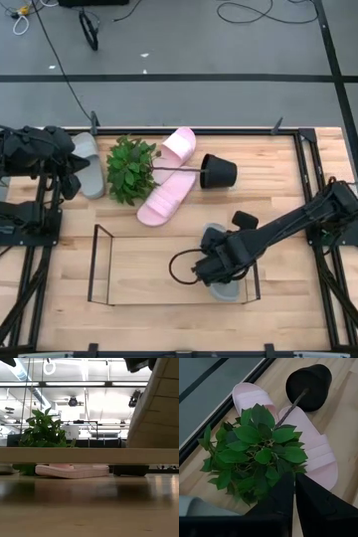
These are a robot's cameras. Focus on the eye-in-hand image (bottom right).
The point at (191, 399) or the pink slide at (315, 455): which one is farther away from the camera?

the point at (191, 399)

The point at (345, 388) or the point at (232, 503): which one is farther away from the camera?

the point at (345, 388)

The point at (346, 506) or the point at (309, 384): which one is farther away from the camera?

the point at (309, 384)

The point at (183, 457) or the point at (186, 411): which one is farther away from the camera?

the point at (186, 411)

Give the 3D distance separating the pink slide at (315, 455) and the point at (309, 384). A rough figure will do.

20 cm

